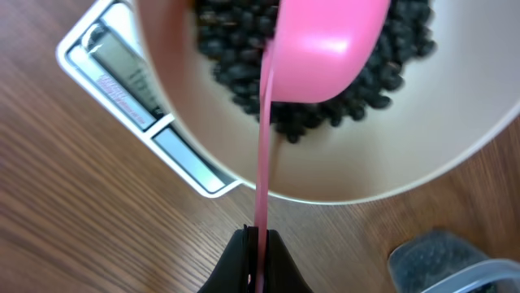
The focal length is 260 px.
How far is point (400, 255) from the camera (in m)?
0.283
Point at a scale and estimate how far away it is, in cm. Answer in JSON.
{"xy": [100, 57], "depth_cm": 16.5}
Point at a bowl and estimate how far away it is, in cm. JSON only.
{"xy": [356, 163], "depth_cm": 14.5}
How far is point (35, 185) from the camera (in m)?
0.219
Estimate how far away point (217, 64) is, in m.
0.138
